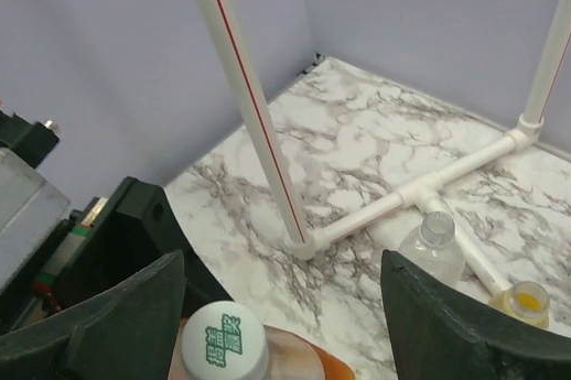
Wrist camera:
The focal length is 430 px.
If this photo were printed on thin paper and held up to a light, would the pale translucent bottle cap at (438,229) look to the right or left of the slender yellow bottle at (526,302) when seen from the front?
left

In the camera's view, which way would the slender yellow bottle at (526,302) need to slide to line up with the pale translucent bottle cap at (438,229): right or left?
left

